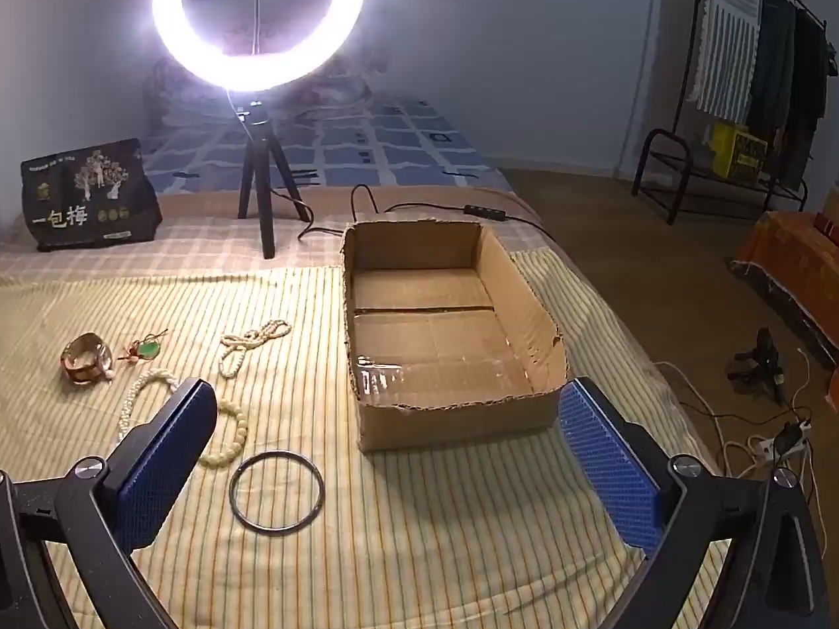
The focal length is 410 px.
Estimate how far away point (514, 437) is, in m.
0.303
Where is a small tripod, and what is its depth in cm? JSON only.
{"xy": [262, 149], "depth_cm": 49.9}
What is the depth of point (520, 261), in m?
0.523
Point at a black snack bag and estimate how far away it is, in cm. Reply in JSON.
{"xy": [89, 197], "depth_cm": 48.2}
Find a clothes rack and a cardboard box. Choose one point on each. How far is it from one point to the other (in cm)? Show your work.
Clothes rack: pixel (736, 212), depth ≈ 172.8 cm
Cardboard box: pixel (457, 353), depth ≈ 37.8 cm
Difference across the image ≈ 201.3 cm
Depth difference = 172.8 − 37.8 = 135.0 cm
Distance = √(difference across the image² + depth difference²) = √(201.3² + 135.0²) = 242.4 cm
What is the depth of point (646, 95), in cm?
170.9
